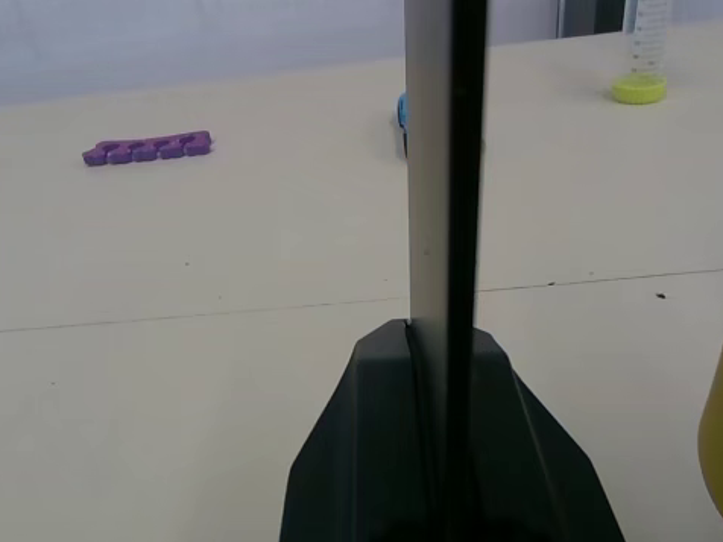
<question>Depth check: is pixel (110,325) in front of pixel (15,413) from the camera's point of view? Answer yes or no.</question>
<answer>No.</answer>
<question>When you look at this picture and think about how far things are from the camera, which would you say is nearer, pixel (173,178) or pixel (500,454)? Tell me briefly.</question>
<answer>pixel (500,454)</answer>
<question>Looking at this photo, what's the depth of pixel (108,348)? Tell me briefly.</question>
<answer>Somewhere near 25.2 cm.</answer>
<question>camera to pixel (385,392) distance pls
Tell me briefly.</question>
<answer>Looks like 7.2 cm.</answer>
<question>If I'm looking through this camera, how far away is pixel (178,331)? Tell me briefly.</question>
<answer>About 25.5 cm.</answer>
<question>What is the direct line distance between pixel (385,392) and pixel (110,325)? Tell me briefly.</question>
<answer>roughly 22.5 cm</answer>
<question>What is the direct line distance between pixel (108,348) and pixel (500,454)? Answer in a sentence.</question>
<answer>That's roughly 22.2 cm.</answer>
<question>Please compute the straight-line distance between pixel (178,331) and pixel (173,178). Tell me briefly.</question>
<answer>Close to 18.1 cm.</answer>
